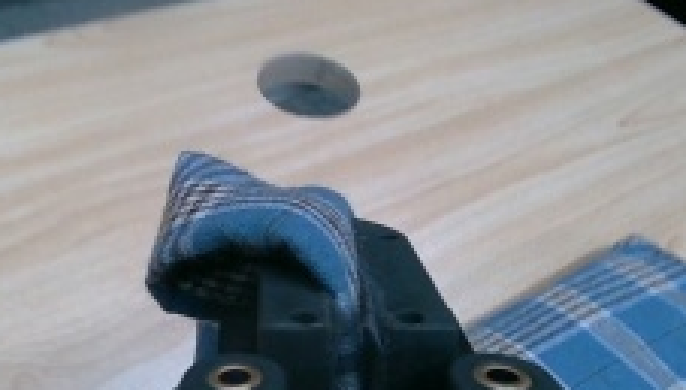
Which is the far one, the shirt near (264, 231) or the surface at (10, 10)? The surface at (10, 10)
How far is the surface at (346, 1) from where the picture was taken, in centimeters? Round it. 38 centimeters
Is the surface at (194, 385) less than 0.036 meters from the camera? No
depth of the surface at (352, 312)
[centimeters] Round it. 8 centimeters
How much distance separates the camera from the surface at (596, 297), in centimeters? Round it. 23 centimeters
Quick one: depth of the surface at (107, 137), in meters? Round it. 0.27 meters
